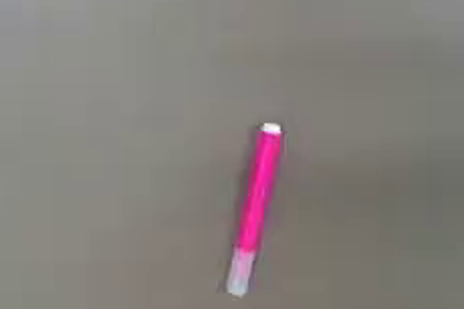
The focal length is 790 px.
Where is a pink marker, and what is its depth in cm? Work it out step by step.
Location: (271, 134)
Endpoints: (236, 296), (273, 124)
Size in pixels = sqrt((273 - 236)^2 + (296 - 124)^2) = 176 px
True size ≈ 13.4 cm
Distance from the camera = focal length * true size / size in pixels = 790 * 13.4 / 176 = 60.1 cm
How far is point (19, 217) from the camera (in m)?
0.59
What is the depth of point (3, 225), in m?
0.59
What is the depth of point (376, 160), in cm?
58.8
